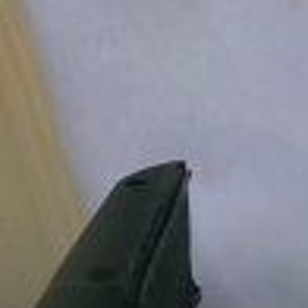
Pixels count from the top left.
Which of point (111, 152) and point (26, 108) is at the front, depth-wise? Point (111, 152).
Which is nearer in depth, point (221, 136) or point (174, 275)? Point (174, 275).
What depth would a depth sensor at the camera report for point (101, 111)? Approximately 0.16 meters.
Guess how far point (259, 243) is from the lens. Approximately 0.13 meters.
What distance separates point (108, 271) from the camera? Approximately 0.07 meters.
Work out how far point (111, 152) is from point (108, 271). Approximately 0.08 meters.
